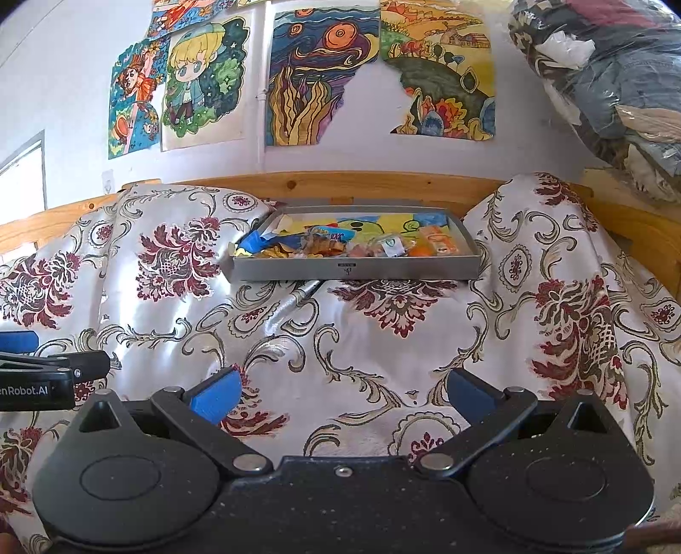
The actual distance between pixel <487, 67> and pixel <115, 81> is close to 105.3 cm.
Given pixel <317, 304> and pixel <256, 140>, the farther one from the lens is pixel <256, 140>.
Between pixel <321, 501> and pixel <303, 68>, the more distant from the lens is pixel <303, 68>.
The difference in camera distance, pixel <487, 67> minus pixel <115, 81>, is -9.6 cm.
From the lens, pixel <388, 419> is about 23.3 cm away.
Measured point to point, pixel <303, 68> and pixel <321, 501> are 77.5 cm apart.
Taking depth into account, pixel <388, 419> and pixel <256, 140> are 67.2 cm apart.
